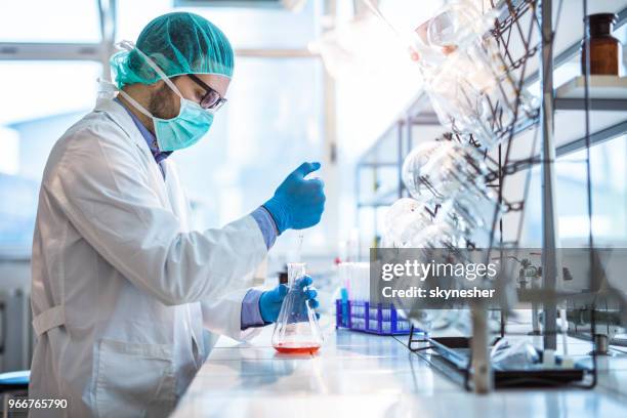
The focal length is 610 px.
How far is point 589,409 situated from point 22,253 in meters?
3.71

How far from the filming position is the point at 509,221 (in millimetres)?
3369

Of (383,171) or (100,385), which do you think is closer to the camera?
(100,385)

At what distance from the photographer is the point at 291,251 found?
3805mm

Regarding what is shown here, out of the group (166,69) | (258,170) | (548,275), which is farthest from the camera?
(258,170)

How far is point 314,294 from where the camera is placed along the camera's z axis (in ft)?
4.74

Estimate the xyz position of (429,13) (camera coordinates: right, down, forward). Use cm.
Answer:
(28, -46, 145)

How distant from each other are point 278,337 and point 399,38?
739 mm

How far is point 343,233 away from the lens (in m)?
4.21

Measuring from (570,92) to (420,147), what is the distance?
1.11 feet

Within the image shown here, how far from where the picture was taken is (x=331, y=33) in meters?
1.71

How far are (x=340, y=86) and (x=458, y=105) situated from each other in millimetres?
3043

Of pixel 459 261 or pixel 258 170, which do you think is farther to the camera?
pixel 258 170

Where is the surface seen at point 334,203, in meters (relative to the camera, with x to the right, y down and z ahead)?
(0.15, -0.04, 4.29)

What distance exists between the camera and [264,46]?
423cm

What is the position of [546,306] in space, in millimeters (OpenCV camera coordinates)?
(444, 186, 1163)

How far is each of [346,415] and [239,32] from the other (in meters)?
3.73

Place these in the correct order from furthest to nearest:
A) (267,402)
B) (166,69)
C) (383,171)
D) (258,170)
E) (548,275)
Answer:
(258,170), (383,171), (166,69), (548,275), (267,402)

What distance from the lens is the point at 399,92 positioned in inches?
94.6

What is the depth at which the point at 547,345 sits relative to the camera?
1.22 metres

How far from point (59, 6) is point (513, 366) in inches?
153

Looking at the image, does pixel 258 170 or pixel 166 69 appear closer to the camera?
pixel 166 69

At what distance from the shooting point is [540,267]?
1325 millimetres
